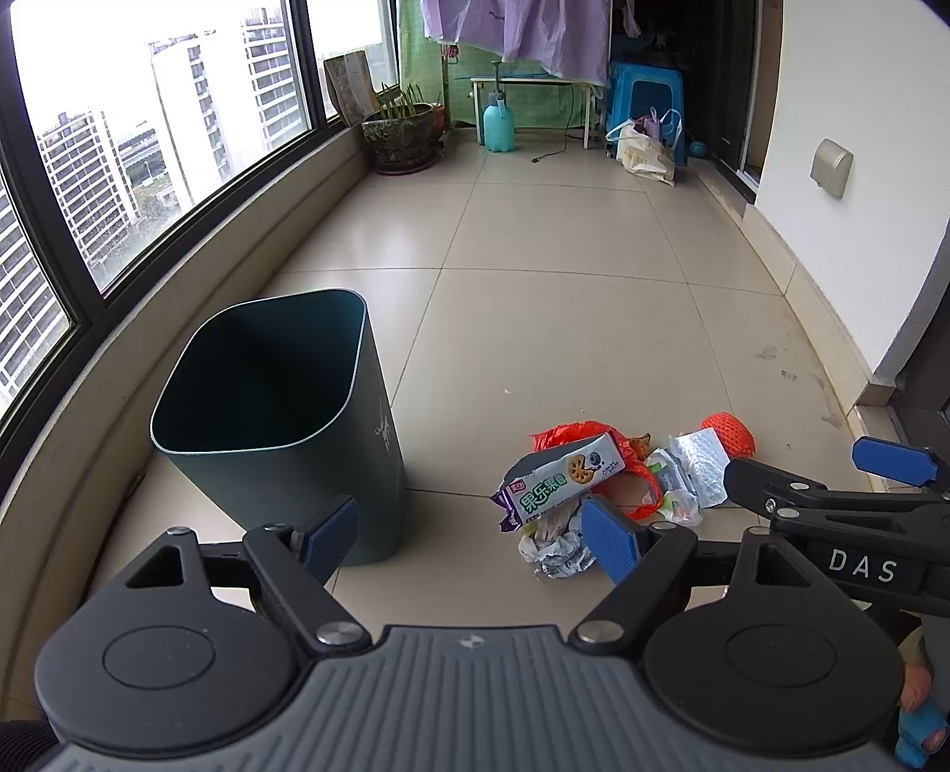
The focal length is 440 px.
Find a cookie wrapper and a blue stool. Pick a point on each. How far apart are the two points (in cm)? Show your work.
Cookie wrapper: pixel (532, 494), depth ≈ 49.0 cm
Blue stool: pixel (641, 86), depth ≈ 157.9 cm
Difference across the image ≈ 167.7 cm
Depth difference = 157.9 - 49.0 = 108.9 cm
Total distance = sqrt(difference across the image^2 + depth difference^2) = sqrt(167.7^2 + 108.9^2) = 200.0 cm
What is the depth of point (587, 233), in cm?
115.1
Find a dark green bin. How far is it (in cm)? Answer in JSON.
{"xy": [272, 408], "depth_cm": 56.1}
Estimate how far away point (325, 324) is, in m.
0.495
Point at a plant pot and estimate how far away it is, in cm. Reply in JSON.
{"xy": [401, 146], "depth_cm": 173.8}
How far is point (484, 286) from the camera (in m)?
0.953
